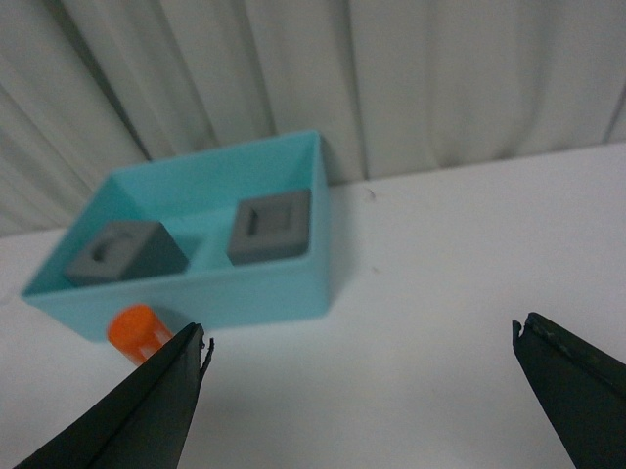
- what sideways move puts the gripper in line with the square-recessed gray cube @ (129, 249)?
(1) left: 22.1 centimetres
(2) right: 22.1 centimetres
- (1)
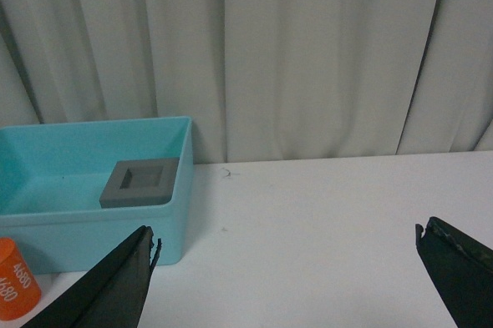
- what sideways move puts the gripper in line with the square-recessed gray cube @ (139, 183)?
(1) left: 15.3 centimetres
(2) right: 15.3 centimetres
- (1)
